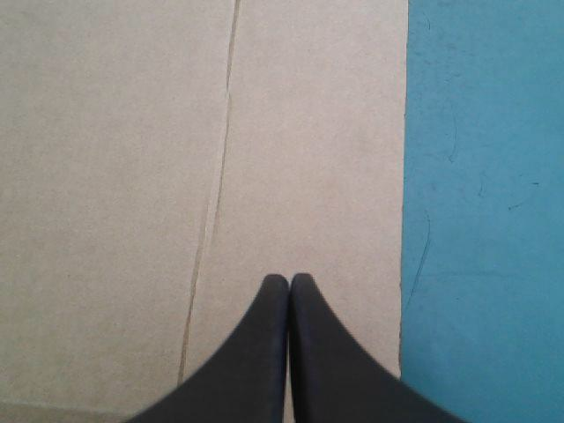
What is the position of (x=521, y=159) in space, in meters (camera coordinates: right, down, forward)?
(0.123, -0.016, 0.225)

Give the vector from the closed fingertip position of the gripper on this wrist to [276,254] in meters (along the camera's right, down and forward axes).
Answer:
(-0.004, 0.000, 0.095)

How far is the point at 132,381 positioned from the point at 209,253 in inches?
2.67

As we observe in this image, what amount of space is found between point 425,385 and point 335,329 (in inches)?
5.37

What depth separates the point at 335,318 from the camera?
94 millimetres

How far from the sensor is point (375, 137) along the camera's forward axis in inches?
9.14

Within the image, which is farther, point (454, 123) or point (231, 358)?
point (454, 123)

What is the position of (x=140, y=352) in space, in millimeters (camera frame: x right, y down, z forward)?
(-67, 77, 208)

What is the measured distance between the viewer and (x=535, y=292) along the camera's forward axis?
0.677 ft

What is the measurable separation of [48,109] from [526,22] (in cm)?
27.6

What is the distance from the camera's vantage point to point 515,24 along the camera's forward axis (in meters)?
0.247

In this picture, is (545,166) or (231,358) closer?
(231,358)

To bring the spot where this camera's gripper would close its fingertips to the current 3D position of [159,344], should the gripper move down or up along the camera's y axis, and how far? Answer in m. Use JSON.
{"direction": "down", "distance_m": 0.041}

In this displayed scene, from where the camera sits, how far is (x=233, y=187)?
230 mm

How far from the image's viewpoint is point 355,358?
78 millimetres

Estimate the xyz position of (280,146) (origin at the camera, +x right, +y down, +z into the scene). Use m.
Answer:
(0.000, -0.024, 0.235)

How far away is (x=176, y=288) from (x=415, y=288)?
11.7 cm

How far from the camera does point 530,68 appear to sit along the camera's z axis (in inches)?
9.39

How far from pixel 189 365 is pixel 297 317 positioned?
13.2cm

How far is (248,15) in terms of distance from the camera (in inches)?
10.28

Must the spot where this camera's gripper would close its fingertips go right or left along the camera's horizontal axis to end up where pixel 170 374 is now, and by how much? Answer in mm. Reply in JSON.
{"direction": "left", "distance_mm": 53}

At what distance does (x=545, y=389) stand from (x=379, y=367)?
0.166 meters

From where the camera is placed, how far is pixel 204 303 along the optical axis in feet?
0.698

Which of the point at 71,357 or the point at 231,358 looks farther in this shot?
the point at 71,357

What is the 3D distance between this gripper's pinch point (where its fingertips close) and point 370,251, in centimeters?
10.3
